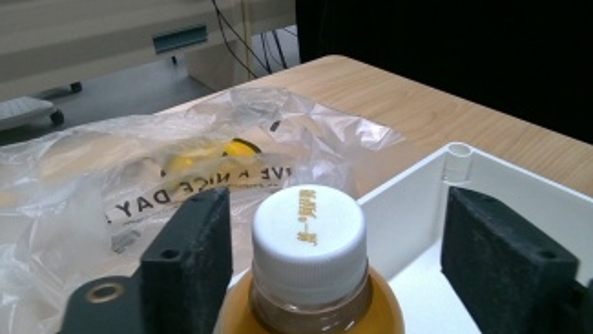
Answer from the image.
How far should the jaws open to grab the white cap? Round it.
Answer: 0.02 m
